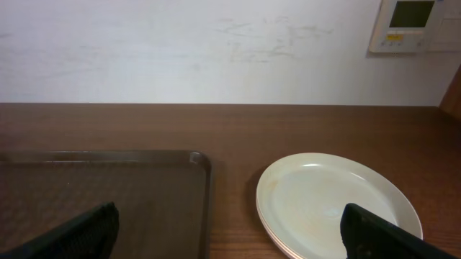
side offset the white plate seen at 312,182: right by 127 millimeters
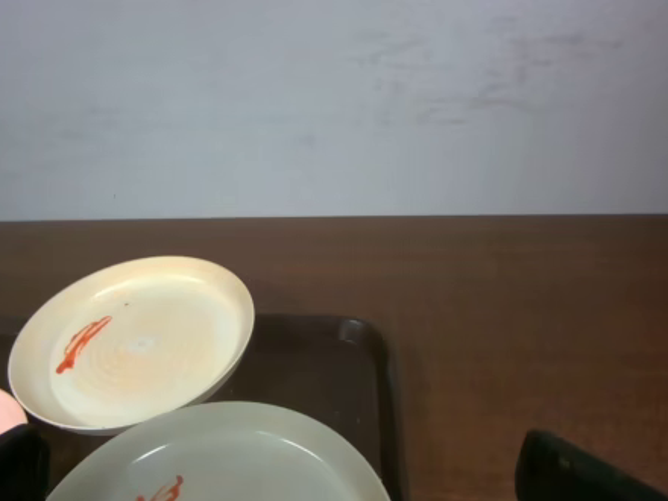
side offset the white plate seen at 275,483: left by 3 millimeters
